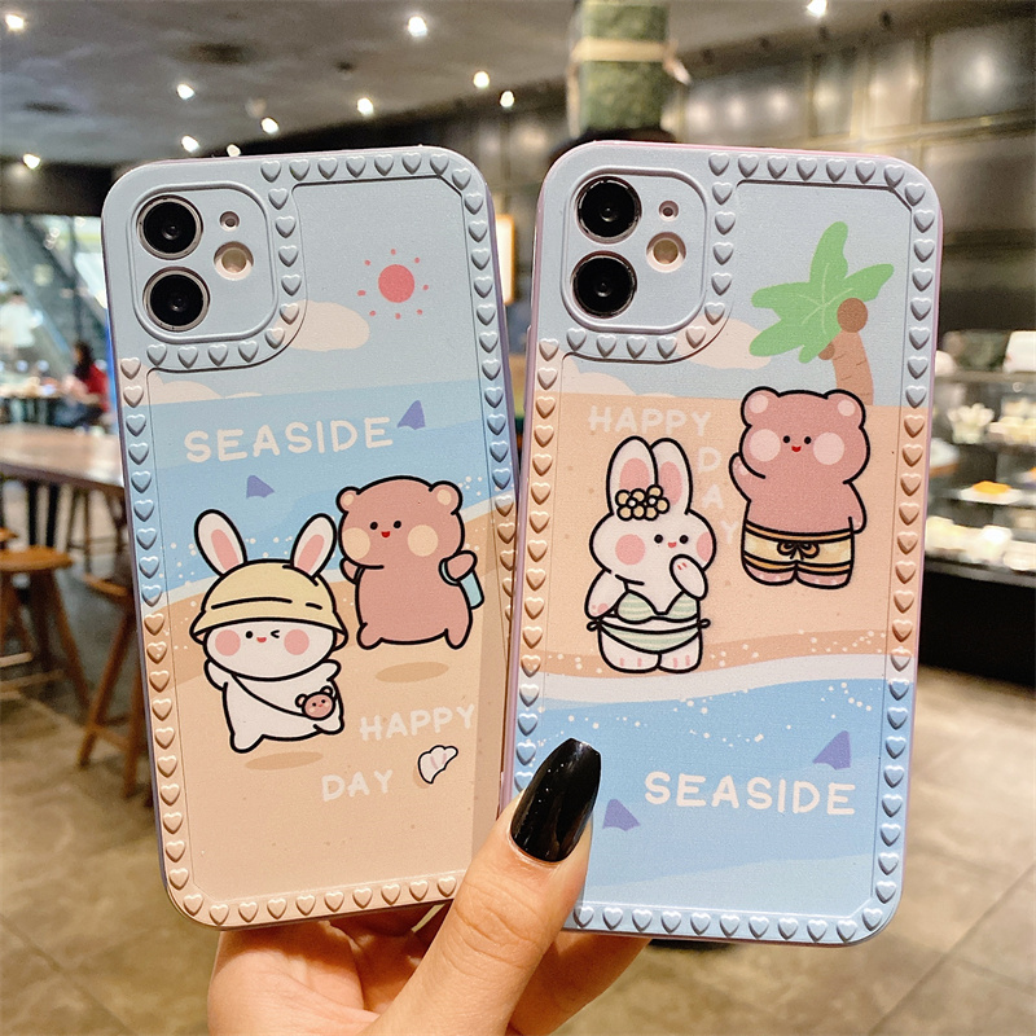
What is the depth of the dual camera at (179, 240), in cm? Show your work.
Edge pixels: (177, 195), (177, 332)
Real size ≈ 2.8 cm
Apparent size = 332 − 195 = 137 px
Focal length ≈ 1040 px
Distance from the camera = focal length × real size / apparent size = 1040 × 2.8 / 137 = 21.3 cm
